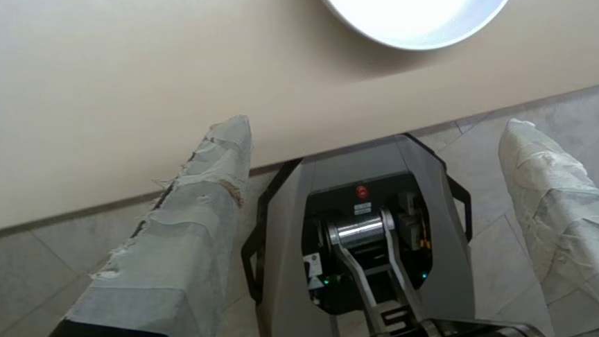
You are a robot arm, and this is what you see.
Which is closest to the camera between pixel (128, 172) and pixel (495, 235)?
pixel (128, 172)
Find the real distance, not the image one, between pixel (473, 243) and pixel (571, 139). Report lengths in cm. Leave out the unit.
47
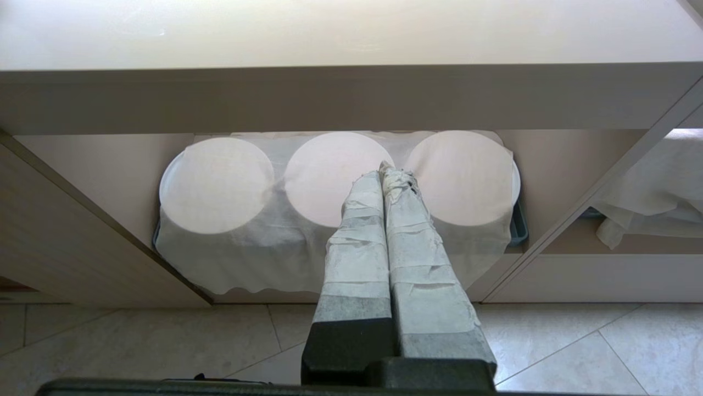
Which is closest to the camera between pixel (686, 262) and pixel (251, 351)?
pixel (686, 262)
Find the real distance, not the image one, between pixel (686, 262) and pixel (575, 353). Report lengths in cm. Leave out the unit.
38
